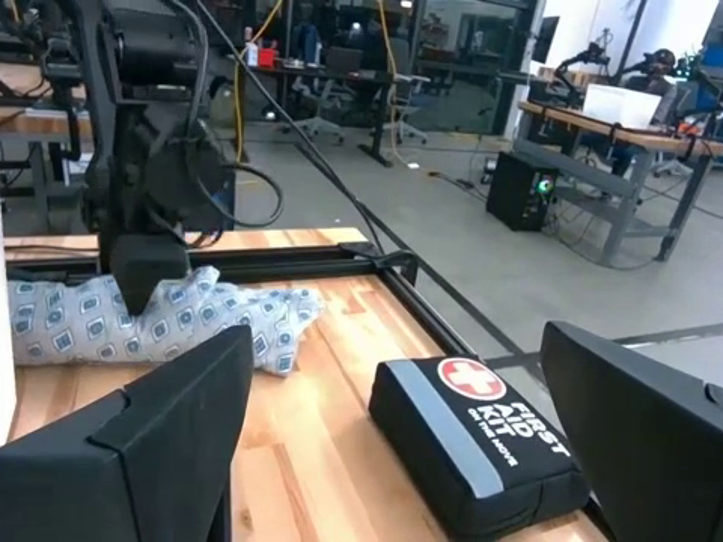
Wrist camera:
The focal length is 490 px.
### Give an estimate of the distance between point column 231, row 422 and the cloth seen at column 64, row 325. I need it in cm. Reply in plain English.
Just about 45.6 centimetres.

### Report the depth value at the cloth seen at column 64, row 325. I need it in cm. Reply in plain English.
I'd estimate 46.7 centimetres.

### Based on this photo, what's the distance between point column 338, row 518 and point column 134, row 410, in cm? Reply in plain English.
Around 36.8 centimetres.

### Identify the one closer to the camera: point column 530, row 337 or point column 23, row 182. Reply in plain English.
Point column 530, row 337 is closer.

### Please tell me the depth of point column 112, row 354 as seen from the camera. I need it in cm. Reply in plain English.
Approximately 48.9 centimetres.

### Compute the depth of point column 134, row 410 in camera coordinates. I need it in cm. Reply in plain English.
Around 6.8 centimetres.

